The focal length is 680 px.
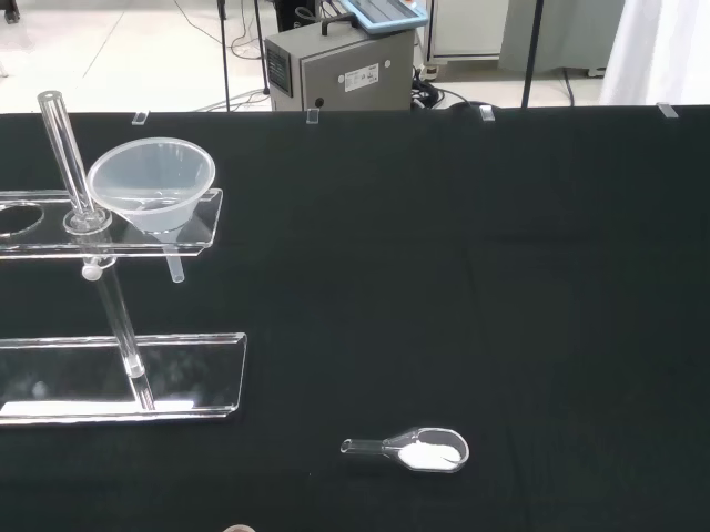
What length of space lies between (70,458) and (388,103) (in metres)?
1.444

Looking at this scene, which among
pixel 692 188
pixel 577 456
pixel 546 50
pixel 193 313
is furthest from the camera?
pixel 546 50

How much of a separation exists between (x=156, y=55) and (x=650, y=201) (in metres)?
2.234

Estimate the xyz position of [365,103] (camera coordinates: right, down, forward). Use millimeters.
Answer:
(19, -434, 1793)

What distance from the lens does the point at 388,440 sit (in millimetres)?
583

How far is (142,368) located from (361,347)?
20.9 centimetres

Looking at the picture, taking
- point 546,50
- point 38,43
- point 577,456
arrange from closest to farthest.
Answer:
1. point 577,456
2. point 546,50
3. point 38,43

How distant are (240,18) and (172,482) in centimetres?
265.9

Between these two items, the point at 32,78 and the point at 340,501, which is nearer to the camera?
the point at 340,501

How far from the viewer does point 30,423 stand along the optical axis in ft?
1.983

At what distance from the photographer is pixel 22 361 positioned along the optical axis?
0.660m

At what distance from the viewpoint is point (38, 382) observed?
640 millimetres

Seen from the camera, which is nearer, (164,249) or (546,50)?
(164,249)

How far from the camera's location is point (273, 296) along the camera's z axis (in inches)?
28.83

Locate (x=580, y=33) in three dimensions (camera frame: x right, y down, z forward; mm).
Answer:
(738, -777, 2269)

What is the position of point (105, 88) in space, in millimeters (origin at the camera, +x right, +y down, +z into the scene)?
(-893, -636, 2421)

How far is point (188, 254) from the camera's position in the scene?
505 mm

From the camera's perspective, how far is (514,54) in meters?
2.314

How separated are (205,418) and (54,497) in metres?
0.132

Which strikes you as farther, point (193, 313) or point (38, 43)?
point (38, 43)

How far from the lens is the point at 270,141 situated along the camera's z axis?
0.987 m

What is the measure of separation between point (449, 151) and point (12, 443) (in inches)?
25.76

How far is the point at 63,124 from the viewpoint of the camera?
0.482m
